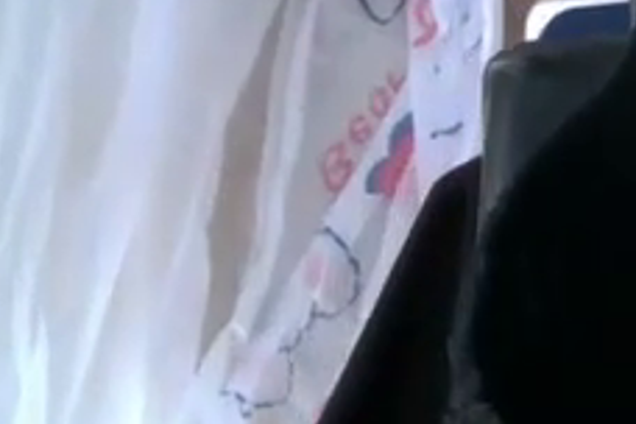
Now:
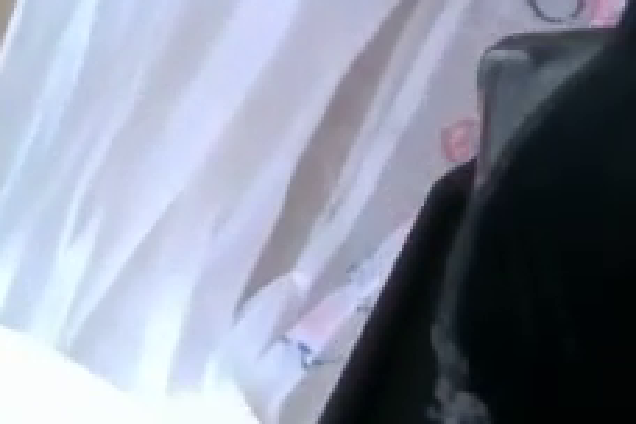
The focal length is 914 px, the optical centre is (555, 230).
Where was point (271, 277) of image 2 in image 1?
[216, 332]
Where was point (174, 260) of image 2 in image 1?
[133, 334]
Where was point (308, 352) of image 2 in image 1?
[244, 401]
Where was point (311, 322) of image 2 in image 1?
[245, 371]
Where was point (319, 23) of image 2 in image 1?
[196, 85]
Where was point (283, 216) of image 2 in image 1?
[215, 271]
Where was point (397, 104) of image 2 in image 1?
[284, 141]
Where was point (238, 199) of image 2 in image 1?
[172, 266]
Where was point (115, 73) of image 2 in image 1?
[12, 190]
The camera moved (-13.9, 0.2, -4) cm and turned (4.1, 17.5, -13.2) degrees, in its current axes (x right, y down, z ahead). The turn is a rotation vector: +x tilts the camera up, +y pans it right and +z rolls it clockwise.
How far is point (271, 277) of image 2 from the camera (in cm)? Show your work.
In image 1: (216, 332)
Lens distortion: small
Without the rotation = (216, 332) rotated by (-4.1, -17.5, 13.2) degrees = (-185, 292)
Disparity in x = -185 − 271 = -456 px
Pixels from centre = -185 − 555 = -740 px
Depth = (focal length × move right − pixels from centre × move ahead) / disparity = (914 × (-13.9) − (-740) × (-4)) / (-456) = (-12704.6 − 2960) / (-456) = -15664.6 / (-456) = 34.4 cm
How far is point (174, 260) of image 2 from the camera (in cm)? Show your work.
In image 1: (133, 334)
Lens distortion: small
Without the rotation = (133, 334) rotated by (-4.1, -17.5, 13.2) degrees = (-305, 272)
Disparity in x = -305 − 174 = -479 px
Pixels from centre = -305 − 555 = -860 px
Depth = (focal length × move right − pixels from centre × move ahead) / disparity = (914 × (-13.9) − (-860) × (-4)) / (-479) = (-12704.6 − 3440) / (-479) = -16144.6 / (-479) = 33.7 cm
